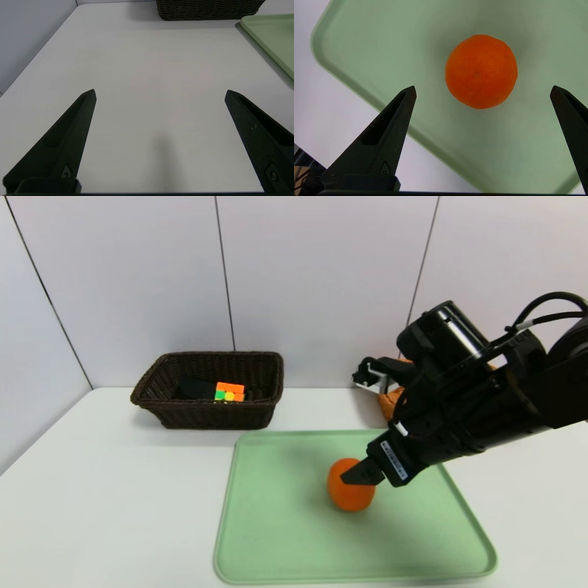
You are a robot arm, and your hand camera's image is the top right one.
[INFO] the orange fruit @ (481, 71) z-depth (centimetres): 15.3
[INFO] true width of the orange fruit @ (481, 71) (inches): 2.7
